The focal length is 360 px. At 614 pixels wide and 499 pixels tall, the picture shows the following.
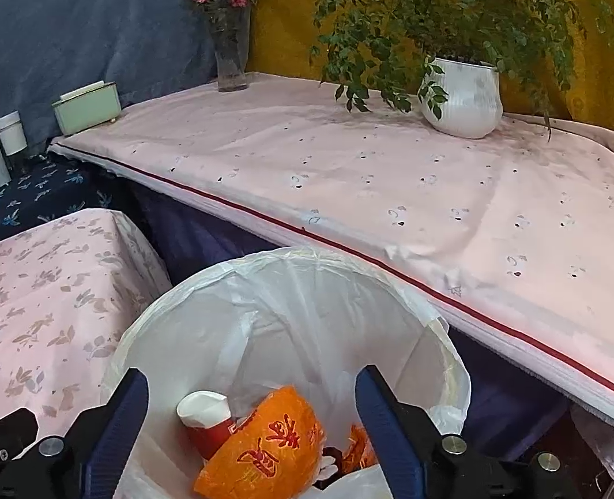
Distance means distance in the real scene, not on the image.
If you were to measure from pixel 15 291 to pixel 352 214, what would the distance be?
15.63 inches

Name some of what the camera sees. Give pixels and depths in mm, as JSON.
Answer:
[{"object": "orange plastic bag", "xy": [267, 459], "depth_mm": 273}, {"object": "flower vase", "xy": [231, 52], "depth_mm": 1012}, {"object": "pink-covered table", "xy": [423, 197], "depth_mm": 381}, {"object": "potted plant", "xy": [460, 98], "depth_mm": 525}, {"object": "green box", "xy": [86, 108], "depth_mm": 786}, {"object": "white-lined trash bin", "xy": [440, 352], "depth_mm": 233}]

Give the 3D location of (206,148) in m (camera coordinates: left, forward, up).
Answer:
(0.153, 0.532, 0.161)

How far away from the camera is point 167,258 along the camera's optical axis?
2.913 feet

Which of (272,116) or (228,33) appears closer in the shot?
(272,116)

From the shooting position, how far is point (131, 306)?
0.348m

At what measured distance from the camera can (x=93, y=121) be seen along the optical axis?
820 millimetres

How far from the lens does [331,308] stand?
13.58 inches

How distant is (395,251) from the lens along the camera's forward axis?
0.963 ft

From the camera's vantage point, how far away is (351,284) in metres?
0.321

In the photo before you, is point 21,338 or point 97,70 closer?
point 21,338

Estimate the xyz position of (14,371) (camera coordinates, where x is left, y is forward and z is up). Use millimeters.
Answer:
(259, 225, -105)

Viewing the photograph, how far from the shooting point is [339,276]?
1.066ft

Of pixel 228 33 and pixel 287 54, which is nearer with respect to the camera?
pixel 228 33

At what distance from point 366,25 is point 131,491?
0.632 metres

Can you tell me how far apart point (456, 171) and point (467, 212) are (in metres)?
0.121

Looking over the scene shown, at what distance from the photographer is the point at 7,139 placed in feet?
2.428

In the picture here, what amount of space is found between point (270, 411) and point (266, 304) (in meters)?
0.105
